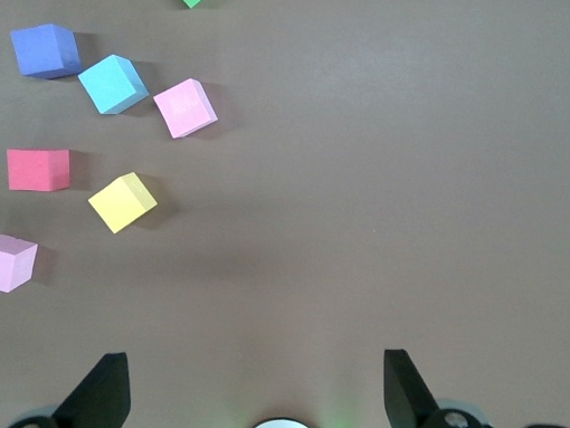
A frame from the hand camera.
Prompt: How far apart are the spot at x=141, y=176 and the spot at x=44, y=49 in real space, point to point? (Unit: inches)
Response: Approx. 8.6in

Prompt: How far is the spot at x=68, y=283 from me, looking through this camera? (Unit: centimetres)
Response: Approx. 71.9cm

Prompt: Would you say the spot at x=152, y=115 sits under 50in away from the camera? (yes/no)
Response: Yes

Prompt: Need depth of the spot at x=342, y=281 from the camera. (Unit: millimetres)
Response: Approx. 710mm

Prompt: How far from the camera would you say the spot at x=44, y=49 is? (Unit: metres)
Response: Approx. 0.582m

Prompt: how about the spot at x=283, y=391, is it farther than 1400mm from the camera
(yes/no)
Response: No

